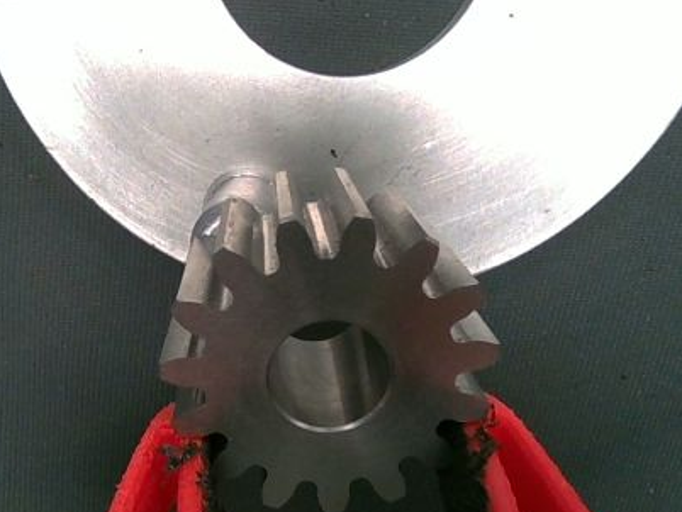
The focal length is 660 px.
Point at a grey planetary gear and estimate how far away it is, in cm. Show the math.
Pixel: (389, 348)
Endpoints: (222, 435), (430, 237)
Span in pixels = √((430 - 222)² + (435 - 237)²) = 287 px
Actual span ≈ 3.4 cm
Depth = focal length × actual span / span in pixels = 660 × 3.4 / 287 = 7.8 cm
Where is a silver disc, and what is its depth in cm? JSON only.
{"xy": [506, 128], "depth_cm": 12.0}
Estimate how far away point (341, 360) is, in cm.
9.4
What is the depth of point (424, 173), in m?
0.122
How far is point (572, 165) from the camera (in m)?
0.121
